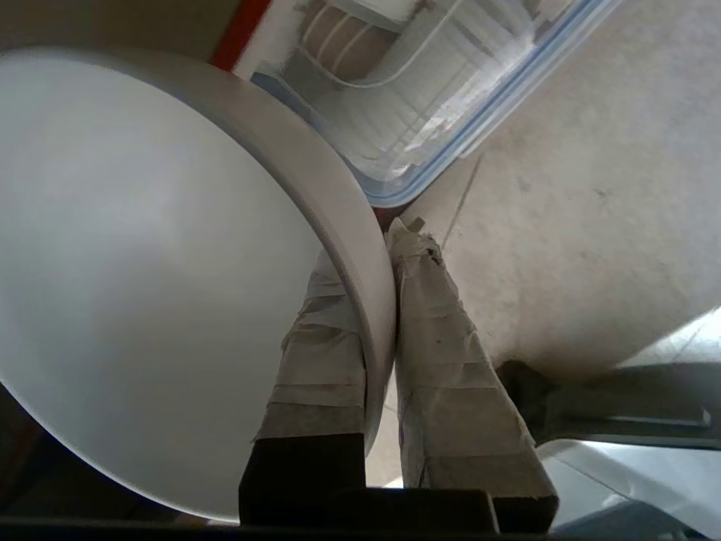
Please report the distance between the lens and the surface at column 473, row 167. Give it in inches. A rough figure will do.
Answer: 25
Does the camera see the surface at column 103, row 194 from a shorter distance than the surface at column 481, row 78? Return a boolean.
Answer: True
Please tell me the depth of the surface at column 60, row 288 as seen from the camera. Give it in inches. A rough figure will do.
Answer: 6
Is the surface at column 166, row 204 more than 3 inches from where the picture was taken? Return a boolean.
Answer: True
How far off is the surface at column 67, row 120 from whoever took this picture? Give it in inches. A rough figure will do.
Answer: 5
Report the depth value at the surface at column 184, row 203. Give it in inches. A rough figure will do.
Answer: 6
I want to know how far the surface at column 166, row 204 is from the surface at column 473, row 167. Give it in inches. A rough figure will do.
Answer: 21
I need the actual distance from the surface at column 60, row 288 to the surface at column 184, row 203, not the on-screen one. Give it in inches. A rough figure will do.
Answer: 2
